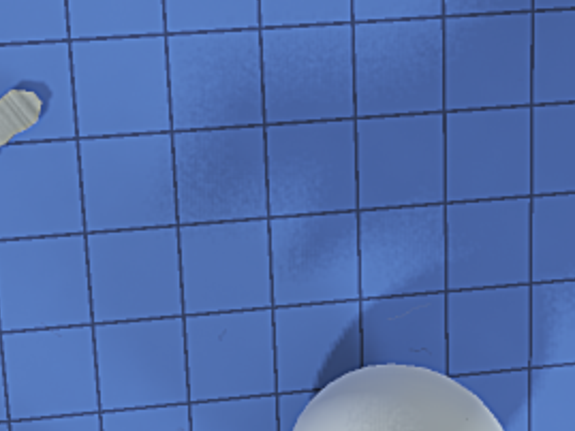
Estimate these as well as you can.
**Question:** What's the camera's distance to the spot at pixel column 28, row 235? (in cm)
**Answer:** About 16.2 centimetres.

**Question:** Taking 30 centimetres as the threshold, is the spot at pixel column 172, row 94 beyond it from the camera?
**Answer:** No.

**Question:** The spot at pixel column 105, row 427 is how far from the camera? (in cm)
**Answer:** About 17.0 centimetres.

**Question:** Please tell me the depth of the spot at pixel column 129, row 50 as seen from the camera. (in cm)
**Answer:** About 16.5 centimetres.

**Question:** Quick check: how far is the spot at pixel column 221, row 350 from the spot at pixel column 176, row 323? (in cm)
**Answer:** About 1.2 centimetres.

